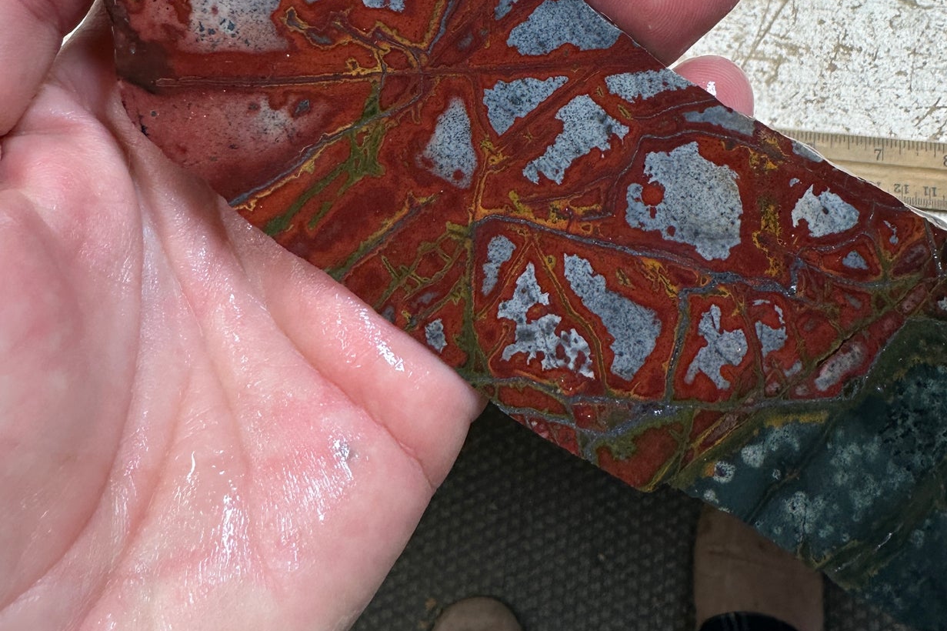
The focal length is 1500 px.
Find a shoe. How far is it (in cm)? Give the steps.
Location: (752, 577)
Endpoints: (695, 540), (823, 620)
Apparent size = √((823 − 695)² + (620 − 540)²) = 151 px
True size ≈ 11.5 cm
Depth = focal length × true size / apparent size = 1500 × 11.5 / 151 = 114.2 cm
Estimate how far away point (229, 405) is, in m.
0.785
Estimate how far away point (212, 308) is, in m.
0.800
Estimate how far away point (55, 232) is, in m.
0.735
